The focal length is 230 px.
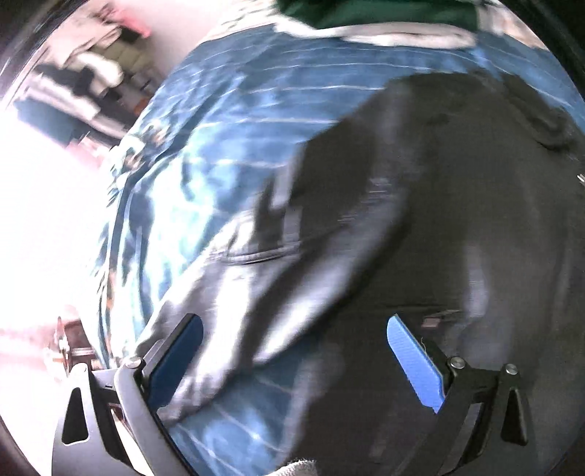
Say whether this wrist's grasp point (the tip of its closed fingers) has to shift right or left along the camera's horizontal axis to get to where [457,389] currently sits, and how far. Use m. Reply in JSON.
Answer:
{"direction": "right", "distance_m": 0.054}

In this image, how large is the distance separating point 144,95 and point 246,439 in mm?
2165

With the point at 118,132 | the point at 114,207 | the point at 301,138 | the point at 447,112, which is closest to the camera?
the point at 447,112

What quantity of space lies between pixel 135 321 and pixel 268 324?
0.225 metres

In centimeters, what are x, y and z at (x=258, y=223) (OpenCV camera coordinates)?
(-3.1, -2.4, 20.0)

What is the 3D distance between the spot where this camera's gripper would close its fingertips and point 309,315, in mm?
44

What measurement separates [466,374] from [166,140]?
1.549ft

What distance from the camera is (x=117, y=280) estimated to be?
11.75 inches

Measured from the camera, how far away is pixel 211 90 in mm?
306

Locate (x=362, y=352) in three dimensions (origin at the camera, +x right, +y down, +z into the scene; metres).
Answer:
(0.053, 0.079, 0.156)

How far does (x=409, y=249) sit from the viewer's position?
15.6cm

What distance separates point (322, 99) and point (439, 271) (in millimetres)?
219

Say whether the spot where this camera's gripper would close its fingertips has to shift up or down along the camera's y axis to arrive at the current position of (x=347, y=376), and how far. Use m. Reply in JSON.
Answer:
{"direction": "down", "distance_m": 0.066}

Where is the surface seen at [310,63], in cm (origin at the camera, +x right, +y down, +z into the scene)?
(2.4, -27.2, 24.4)

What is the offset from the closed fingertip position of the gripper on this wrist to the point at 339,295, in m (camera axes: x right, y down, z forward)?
(0.035, -0.001, 0.035)

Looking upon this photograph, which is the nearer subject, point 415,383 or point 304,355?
point 415,383

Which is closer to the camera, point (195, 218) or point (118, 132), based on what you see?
point (195, 218)

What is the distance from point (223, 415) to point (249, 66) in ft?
1.631

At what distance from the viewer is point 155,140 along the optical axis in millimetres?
344

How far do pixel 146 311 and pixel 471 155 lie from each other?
402 millimetres

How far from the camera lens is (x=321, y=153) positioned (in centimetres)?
20.0

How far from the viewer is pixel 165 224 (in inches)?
10.72

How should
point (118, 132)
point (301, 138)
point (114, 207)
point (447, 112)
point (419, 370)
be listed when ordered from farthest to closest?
1. point (118, 132)
2. point (114, 207)
3. point (301, 138)
4. point (447, 112)
5. point (419, 370)

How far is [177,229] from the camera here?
259 mm

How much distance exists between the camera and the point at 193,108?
1.034ft

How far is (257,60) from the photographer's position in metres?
0.286
